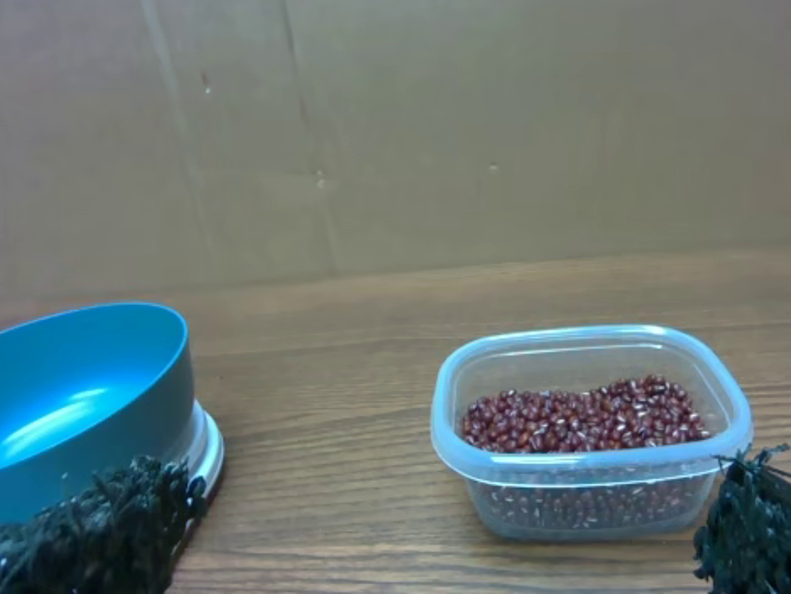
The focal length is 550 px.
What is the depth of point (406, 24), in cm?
52.9
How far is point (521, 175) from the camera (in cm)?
58.9
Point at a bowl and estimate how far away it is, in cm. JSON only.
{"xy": [597, 495], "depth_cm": 25.9}
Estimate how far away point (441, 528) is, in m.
0.31
